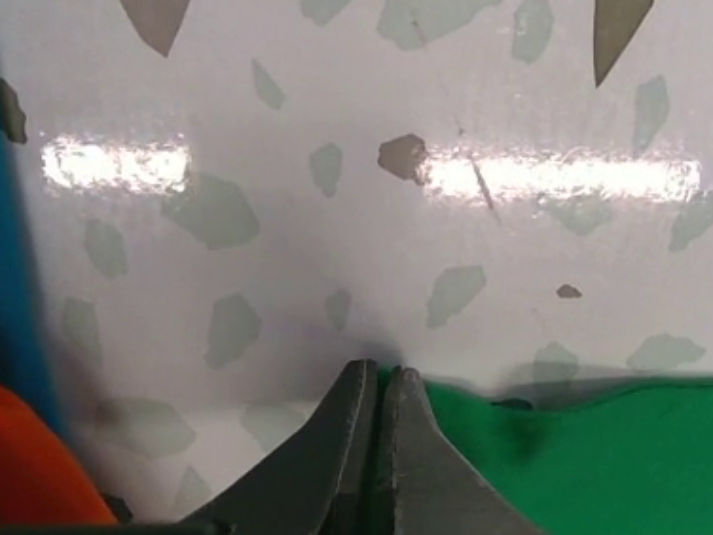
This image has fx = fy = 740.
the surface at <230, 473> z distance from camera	16 cm
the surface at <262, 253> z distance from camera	14 cm
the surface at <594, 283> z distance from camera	15 cm
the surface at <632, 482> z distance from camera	17 cm
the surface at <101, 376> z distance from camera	15 cm
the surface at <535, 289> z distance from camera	15 cm
